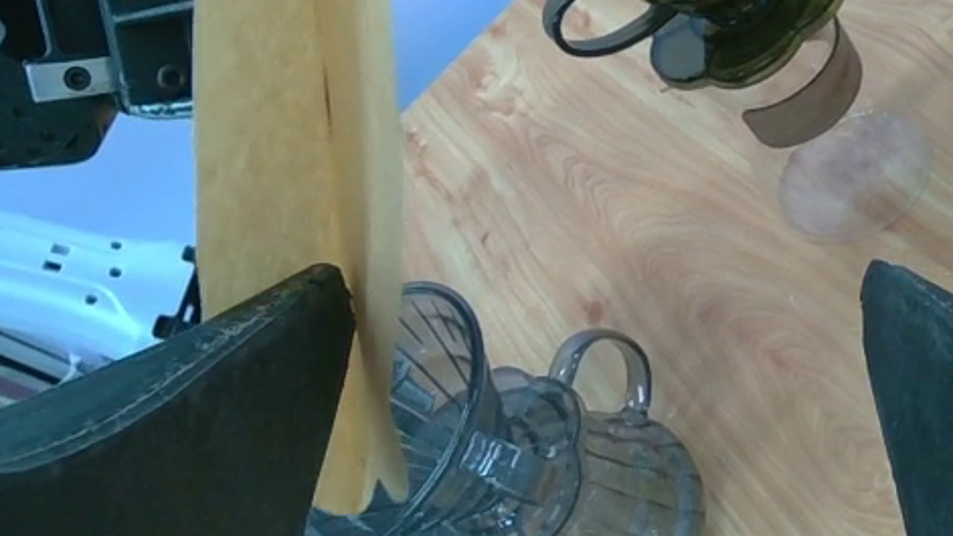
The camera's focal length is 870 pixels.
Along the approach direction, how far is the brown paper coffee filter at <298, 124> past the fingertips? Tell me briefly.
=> Approx. 0.7 inches.
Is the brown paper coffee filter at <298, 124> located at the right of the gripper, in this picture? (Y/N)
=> N.
